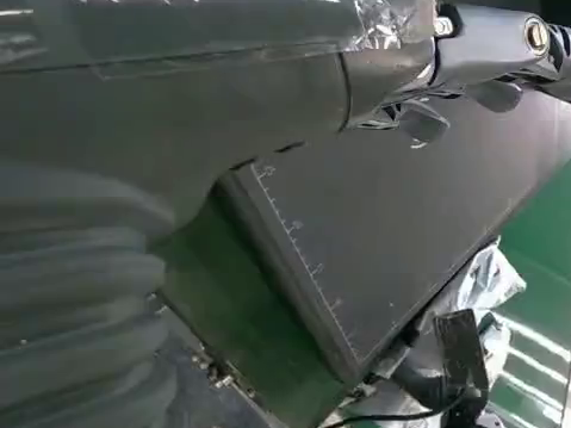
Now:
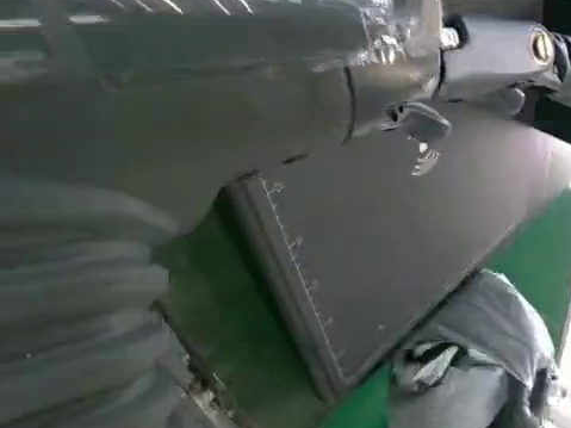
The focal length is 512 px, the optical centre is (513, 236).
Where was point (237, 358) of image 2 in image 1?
[249, 344]
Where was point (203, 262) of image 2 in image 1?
[202, 252]
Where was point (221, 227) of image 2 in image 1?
[220, 219]
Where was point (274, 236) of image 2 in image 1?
[271, 222]
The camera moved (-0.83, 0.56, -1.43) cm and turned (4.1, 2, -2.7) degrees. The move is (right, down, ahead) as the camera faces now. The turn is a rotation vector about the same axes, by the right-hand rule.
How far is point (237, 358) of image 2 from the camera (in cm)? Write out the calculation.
Match in image 1: (249, 344)
Lens distortion: small
Without the rotation = (249, 344) rotated by (-4.1, -2, 2.7) degrees = (215, 372)
Parallax in x = 215 - 237 = -22 px
Pixels from centre = 215 - 513 = -298 px
Depth = (focal length * move right - pixels from centre * move ahead) / parallax = (512 * (-0.83) - (-298) * (-1.43)) / (-22) = (-424.96 - 426.14) / (-22) = -851.1 / (-22) = 38.7 cm
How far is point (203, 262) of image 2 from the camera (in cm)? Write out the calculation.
Match in image 1: (202, 252)
Lens distortion: small
Without the rotation = (202, 252) rotated by (-4.1, -2, 2.7) degrees = (174, 274)
Parallax in x = 174 - 203 = -29 px
Pixels from centre = 174 - 513 = -339 px
Depth = (focal length * move right - pixels from centre * move ahead) / parallax = (512 * (-0.83) - (-339) * (-1.43)) / (-29) = (-424.96 - 484.77) / (-29) = -909.73 / (-29) = 31.4 cm
